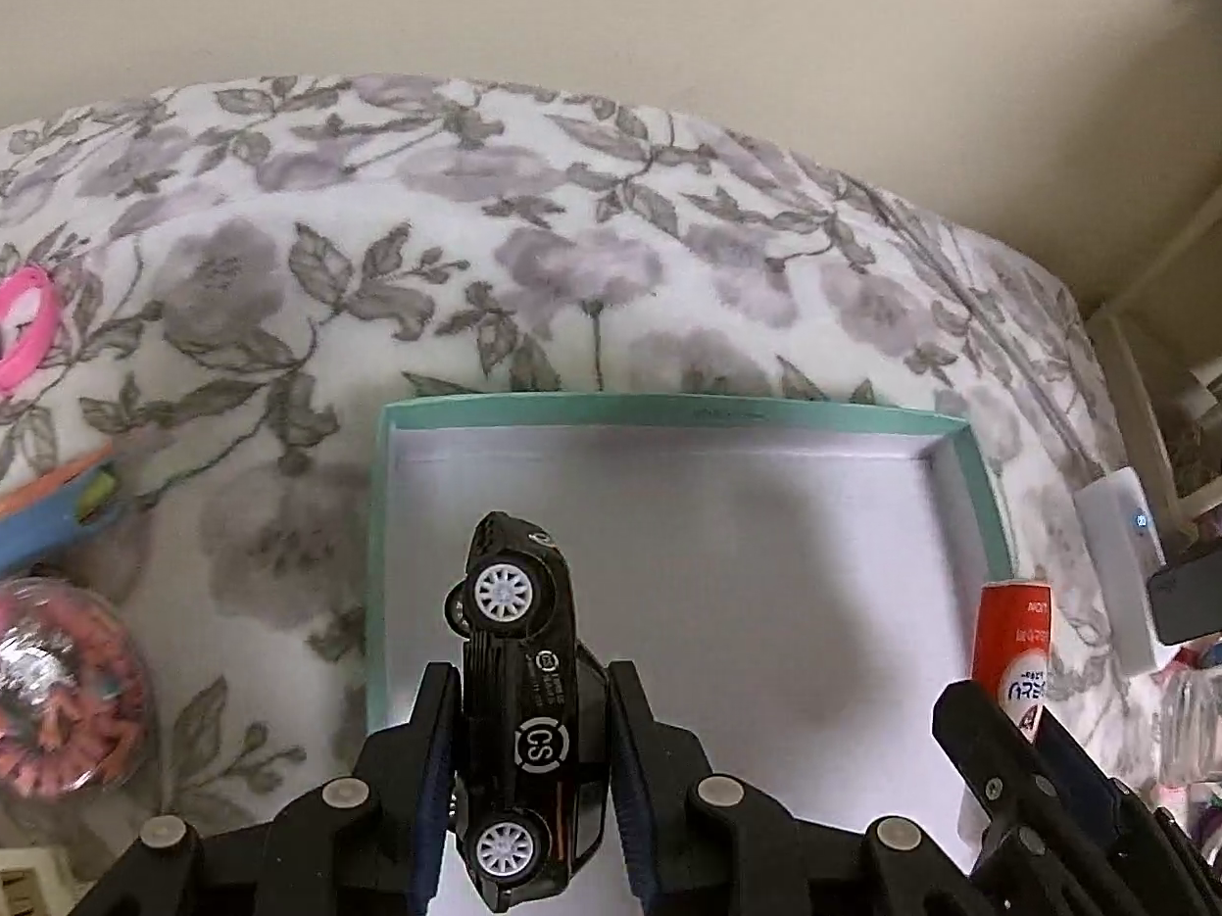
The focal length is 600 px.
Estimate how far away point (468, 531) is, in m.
0.191
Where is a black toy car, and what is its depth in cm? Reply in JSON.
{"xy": [520, 716], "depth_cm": 9.6}
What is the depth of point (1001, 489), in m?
0.227
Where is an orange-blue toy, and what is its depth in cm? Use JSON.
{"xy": [25, 520], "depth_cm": 14.8}
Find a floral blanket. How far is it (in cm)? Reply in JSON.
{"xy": [526, 245], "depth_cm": 23.8}
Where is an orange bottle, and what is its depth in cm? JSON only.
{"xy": [1015, 638], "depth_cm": 11.6}
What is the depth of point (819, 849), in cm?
6.7
